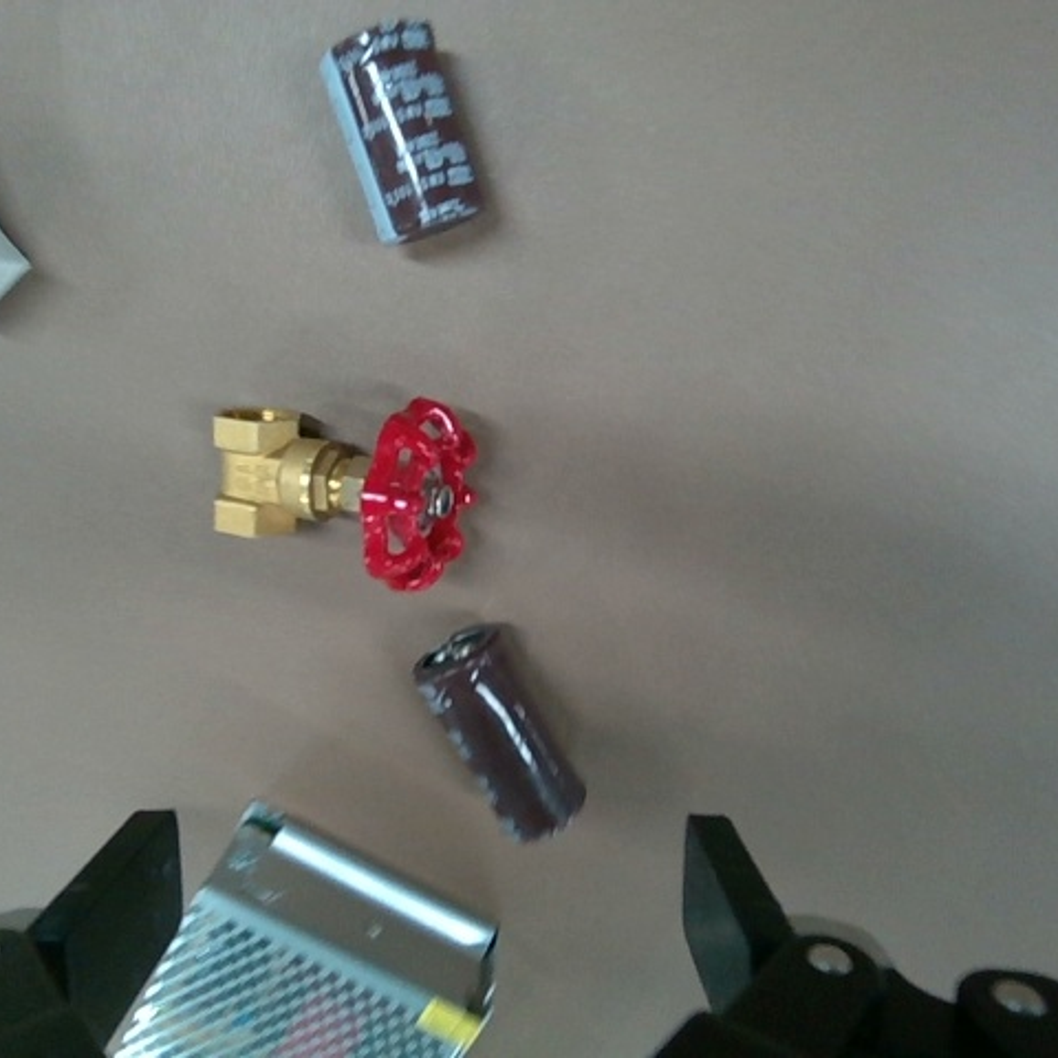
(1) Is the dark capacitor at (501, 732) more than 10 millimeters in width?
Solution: Yep
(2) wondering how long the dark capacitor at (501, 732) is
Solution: 66 millimeters
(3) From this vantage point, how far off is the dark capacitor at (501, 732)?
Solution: 252 millimeters
